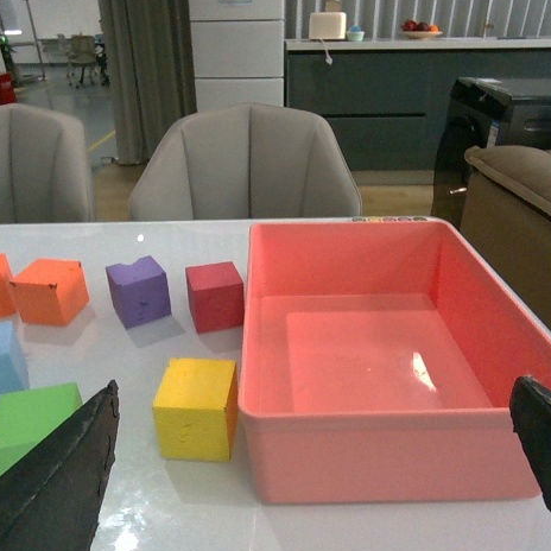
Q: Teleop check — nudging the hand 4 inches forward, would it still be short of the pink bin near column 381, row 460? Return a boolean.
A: True
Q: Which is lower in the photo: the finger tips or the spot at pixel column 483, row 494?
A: The spot at pixel column 483, row 494
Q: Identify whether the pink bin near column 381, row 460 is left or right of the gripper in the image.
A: right
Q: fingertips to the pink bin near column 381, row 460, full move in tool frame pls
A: 3.1 inches to the right; 7.9 inches down; 5.9 inches forward
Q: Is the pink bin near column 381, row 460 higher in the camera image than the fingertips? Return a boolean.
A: False
